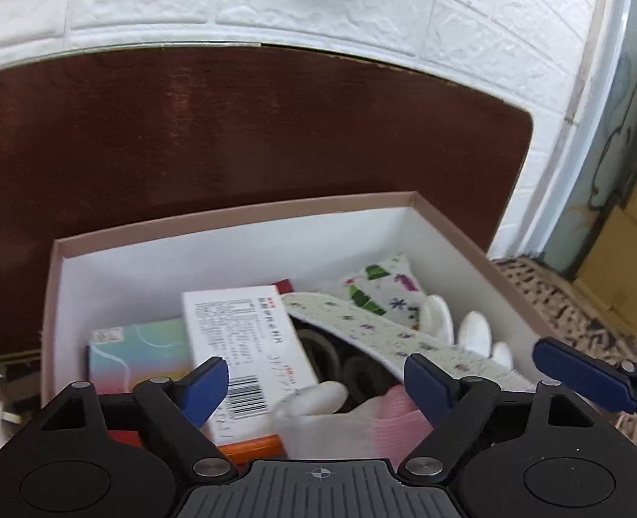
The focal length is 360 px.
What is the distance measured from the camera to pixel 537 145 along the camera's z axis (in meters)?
0.504

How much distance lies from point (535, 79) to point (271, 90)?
41.7 cm

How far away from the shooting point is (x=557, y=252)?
2.695ft

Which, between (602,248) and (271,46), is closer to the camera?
(271,46)

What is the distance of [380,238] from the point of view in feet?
1.110

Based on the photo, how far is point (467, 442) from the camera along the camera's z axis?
65 mm

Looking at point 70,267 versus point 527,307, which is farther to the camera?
point 527,307

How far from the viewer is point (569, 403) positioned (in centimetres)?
7.3

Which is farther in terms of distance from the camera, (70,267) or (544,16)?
(544,16)

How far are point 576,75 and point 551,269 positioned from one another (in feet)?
1.169

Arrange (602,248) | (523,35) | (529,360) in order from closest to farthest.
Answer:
(529,360), (523,35), (602,248)

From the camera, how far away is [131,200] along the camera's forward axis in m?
0.222

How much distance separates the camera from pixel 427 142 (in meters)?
0.318

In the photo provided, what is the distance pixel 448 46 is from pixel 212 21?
9.41 inches

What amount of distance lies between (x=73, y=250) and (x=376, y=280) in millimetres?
233

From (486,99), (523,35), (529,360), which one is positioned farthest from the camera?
(523,35)

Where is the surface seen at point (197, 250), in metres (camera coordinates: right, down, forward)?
(-0.089, -0.007, 0.255)

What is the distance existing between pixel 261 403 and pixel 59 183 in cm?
18.7

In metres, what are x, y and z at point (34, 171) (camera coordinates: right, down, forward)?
(-0.180, -0.059, 0.172)

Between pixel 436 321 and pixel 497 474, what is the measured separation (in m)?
0.204

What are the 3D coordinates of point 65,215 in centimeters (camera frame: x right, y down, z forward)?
(-17.1, -3.2, 20.0)

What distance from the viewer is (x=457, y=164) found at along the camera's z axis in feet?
1.165

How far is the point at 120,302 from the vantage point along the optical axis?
0.241 meters
